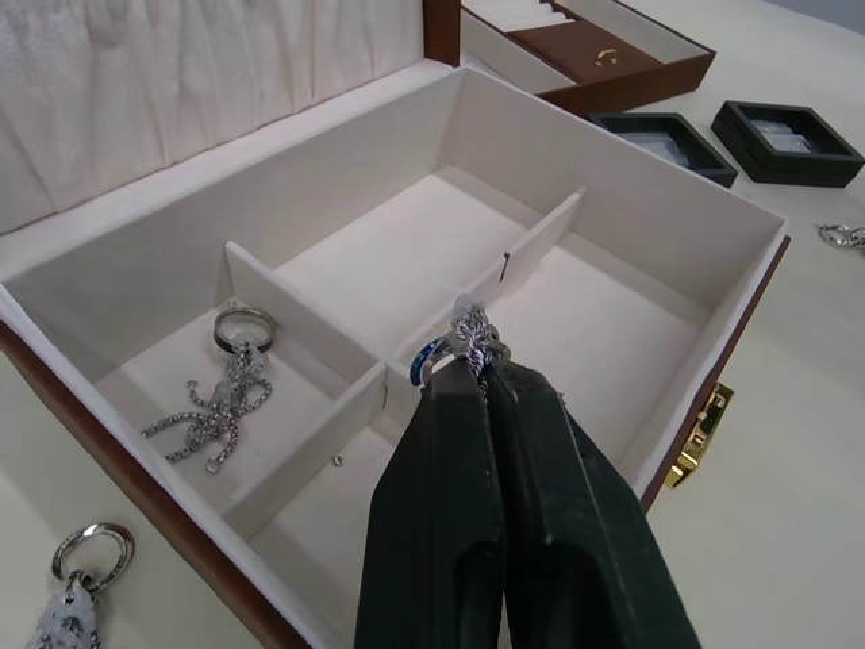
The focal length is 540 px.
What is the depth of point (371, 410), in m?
0.180
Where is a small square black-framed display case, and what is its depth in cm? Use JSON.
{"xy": [833, 165], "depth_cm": 33.6}
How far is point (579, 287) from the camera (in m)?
0.246
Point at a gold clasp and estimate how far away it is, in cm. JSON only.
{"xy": [692, 453], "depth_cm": 14.6}
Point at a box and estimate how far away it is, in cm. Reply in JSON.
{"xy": [587, 54], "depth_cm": 36.3}
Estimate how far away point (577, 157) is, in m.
0.249
